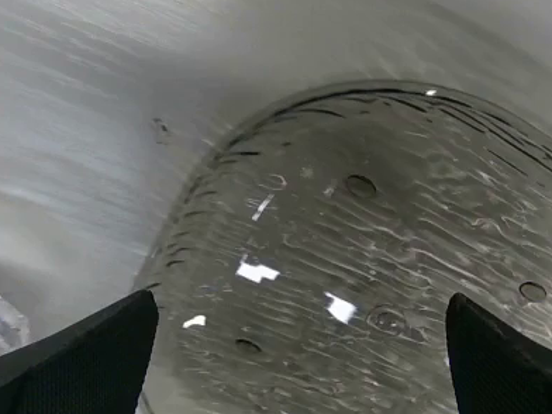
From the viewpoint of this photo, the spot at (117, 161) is 15.4 centimetres away.
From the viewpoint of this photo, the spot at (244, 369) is 18.7 centimetres away.
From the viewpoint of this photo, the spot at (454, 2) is 13.5 centimetres away.
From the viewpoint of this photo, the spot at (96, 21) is 13.9 centimetres away.
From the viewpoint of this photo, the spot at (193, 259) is 16.8 centimetres away.
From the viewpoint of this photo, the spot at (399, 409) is 19.5 centimetres away.
